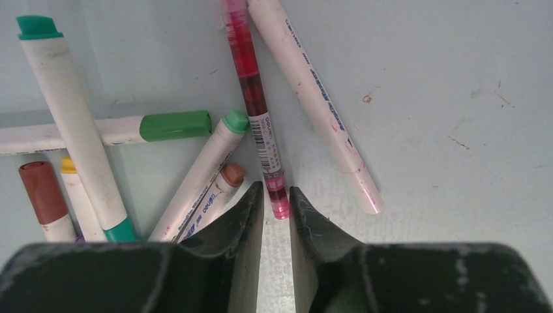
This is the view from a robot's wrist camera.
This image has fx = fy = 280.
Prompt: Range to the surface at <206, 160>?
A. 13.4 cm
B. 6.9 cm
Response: A. 13.4 cm

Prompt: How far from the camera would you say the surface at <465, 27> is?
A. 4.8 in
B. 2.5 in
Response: A. 4.8 in

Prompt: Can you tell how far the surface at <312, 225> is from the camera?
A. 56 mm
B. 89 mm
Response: B. 89 mm

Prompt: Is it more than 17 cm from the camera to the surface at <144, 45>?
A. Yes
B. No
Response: B. No

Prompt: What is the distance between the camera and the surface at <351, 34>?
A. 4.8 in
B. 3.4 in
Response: A. 4.8 in

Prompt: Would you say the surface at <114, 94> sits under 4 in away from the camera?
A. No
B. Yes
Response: A. No

